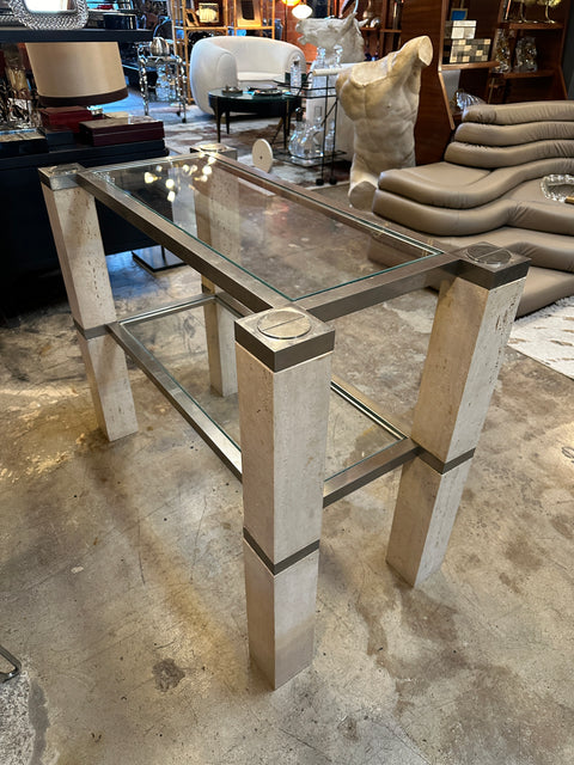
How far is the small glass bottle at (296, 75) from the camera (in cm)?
486.7
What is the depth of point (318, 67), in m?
4.512
